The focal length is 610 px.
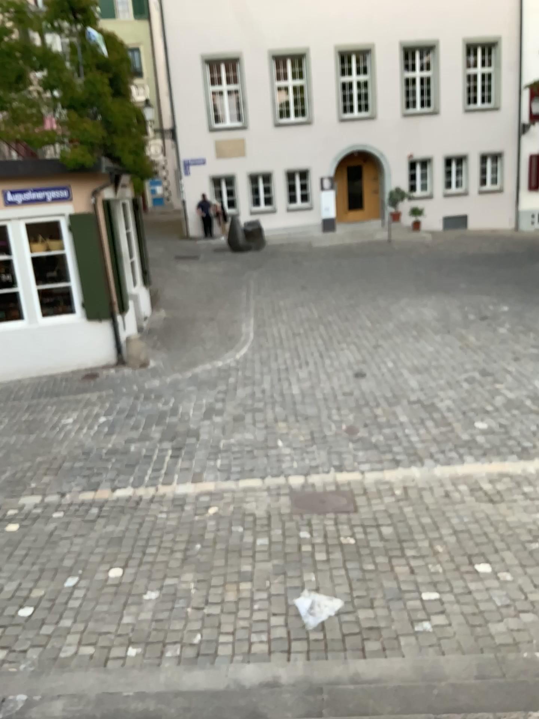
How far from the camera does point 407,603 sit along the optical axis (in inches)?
153

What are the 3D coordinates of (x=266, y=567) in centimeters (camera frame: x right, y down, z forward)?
(-3, 151, 436)

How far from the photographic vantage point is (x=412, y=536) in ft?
15.0

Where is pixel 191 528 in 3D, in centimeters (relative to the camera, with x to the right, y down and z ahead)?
(-64, 137, 488)

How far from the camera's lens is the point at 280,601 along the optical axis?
157 inches

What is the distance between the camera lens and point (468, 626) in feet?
12.0

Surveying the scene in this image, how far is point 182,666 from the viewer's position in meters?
3.38

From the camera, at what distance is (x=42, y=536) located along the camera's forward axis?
490 centimetres

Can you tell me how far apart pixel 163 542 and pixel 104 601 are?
2.38 ft

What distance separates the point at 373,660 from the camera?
3318 mm

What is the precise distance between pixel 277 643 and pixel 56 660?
1283mm

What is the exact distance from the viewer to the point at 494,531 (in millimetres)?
4547

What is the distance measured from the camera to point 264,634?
3674 millimetres

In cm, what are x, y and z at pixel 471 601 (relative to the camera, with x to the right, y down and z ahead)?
(128, 156, 388)
